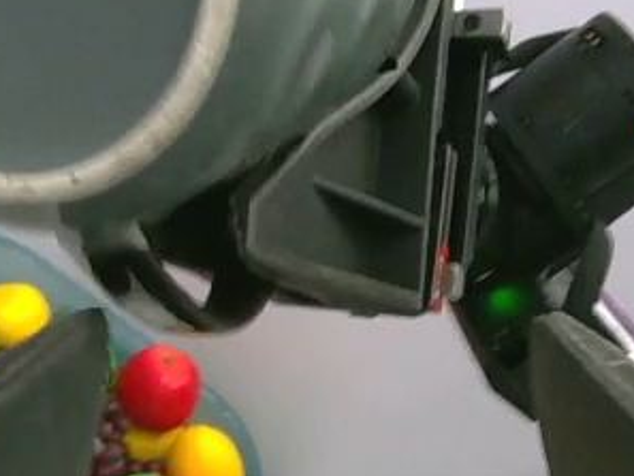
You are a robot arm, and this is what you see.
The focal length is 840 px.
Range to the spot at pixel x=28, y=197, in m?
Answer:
0.122 m
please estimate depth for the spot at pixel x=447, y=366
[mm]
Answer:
844 mm
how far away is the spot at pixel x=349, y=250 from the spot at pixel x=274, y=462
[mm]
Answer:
747 mm
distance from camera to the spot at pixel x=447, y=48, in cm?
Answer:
24.5 cm
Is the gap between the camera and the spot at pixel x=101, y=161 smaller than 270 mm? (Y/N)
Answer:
Y
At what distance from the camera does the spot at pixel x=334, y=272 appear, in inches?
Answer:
7.9 in
